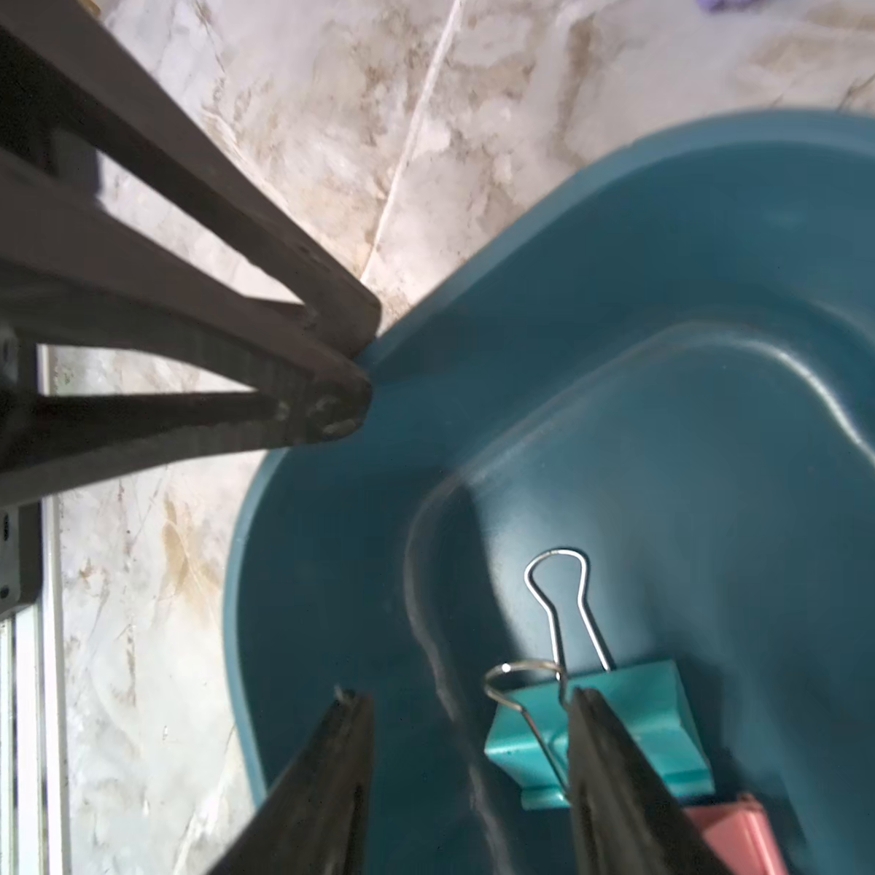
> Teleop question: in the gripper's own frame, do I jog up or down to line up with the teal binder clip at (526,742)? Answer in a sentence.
In the end effector's frame, pointing straight at the teal binder clip at (526,742) requires the gripper to move down.
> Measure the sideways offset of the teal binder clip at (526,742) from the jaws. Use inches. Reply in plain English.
0.5 inches right to line up with the teal binder clip at (526,742).
